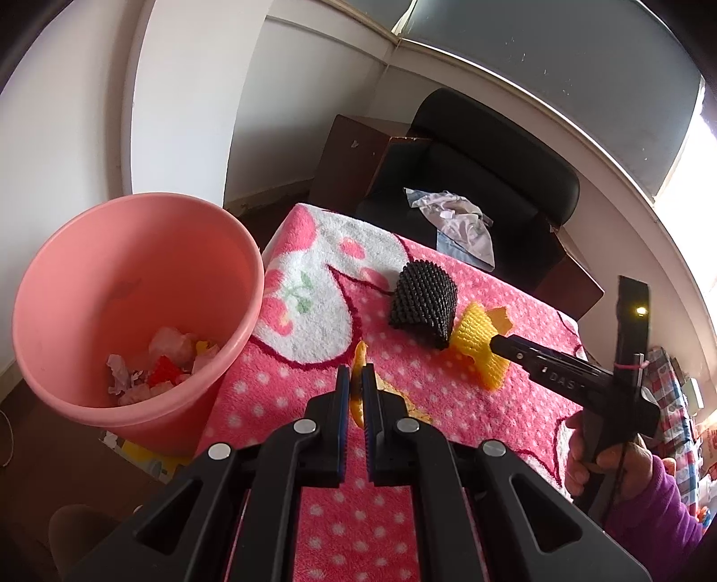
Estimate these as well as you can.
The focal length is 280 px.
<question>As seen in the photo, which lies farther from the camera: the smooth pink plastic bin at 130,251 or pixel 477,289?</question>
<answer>Pixel 477,289.</answer>
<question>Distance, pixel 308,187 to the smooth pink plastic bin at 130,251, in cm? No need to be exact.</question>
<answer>129 cm.</answer>
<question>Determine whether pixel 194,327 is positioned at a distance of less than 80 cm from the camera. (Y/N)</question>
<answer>Y.</answer>
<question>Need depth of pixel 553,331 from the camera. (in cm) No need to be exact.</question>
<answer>37 cm.</answer>
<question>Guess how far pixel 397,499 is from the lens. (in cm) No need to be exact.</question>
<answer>15 cm.</answer>
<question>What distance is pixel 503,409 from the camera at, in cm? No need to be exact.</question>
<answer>23 cm.</answer>
